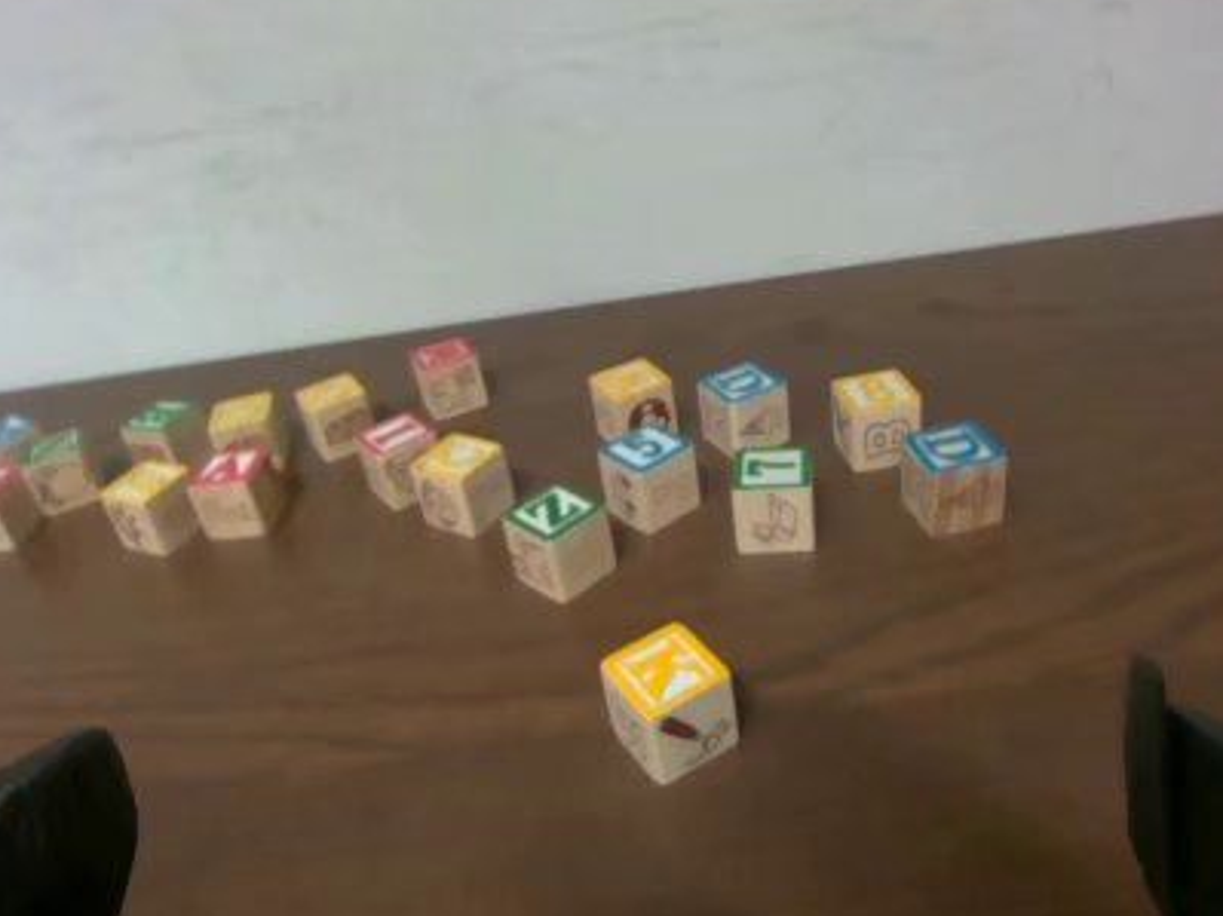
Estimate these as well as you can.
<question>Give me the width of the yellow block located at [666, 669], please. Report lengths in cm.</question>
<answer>2.9 cm</answer>
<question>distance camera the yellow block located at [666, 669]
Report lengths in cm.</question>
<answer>30.2 cm</answer>
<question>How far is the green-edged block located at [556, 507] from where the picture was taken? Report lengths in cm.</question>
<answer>38.2 cm</answer>
